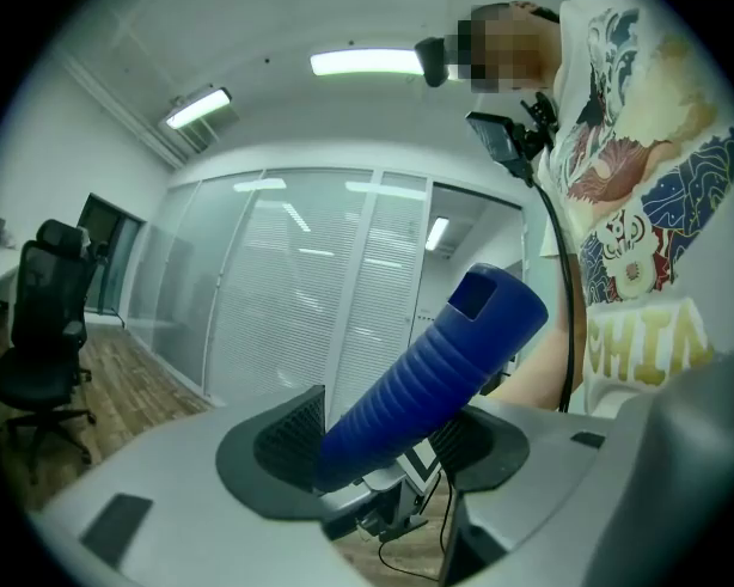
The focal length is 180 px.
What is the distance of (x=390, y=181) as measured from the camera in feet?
4.706

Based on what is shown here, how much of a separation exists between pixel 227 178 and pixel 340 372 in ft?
8.344

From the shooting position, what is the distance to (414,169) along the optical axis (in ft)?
4.656

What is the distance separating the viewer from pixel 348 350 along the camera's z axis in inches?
49.19

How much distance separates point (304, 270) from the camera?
4.544 ft

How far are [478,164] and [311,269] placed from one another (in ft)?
6.123

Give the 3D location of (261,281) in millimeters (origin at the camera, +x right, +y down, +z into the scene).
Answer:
(-894, -103, 1411)

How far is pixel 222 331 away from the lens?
137.9 cm

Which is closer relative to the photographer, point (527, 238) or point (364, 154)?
point (527, 238)

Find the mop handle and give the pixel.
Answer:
(430, 372)

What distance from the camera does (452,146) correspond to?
4.687ft

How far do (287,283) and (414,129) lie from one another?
202.4 centimetres

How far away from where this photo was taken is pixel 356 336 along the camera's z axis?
4.133ft

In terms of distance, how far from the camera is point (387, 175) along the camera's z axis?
1446mm

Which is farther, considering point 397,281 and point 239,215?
point 239,215

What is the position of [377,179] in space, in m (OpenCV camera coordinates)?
(0.082, -1.005, 1.443)

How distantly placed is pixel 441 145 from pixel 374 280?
157.3cm
